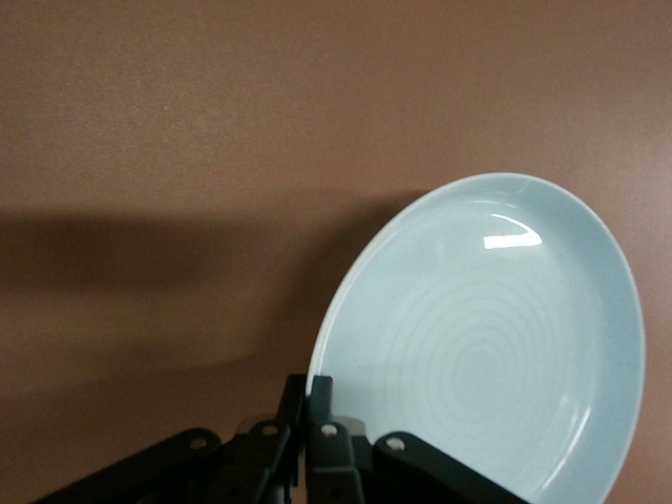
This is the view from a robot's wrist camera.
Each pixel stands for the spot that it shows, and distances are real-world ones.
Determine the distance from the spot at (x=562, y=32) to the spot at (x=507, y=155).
Around 3.2 inches, point to point.

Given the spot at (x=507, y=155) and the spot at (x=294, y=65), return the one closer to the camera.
The spot at (x=294, y=65), by the look of it.

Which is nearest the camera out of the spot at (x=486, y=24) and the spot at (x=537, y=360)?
The spot at (x=537, y=360) is nearer.

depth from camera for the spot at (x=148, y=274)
It's about 6.5 inches away.

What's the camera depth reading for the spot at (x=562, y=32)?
About 9.5 inches from the camera.

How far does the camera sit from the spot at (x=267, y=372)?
The depth is 7.7 inches.

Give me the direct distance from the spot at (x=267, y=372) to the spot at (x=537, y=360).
Around 4.9 inches, point to point.

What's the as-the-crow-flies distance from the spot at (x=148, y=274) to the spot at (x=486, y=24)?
Best guess: 8.3 inches.

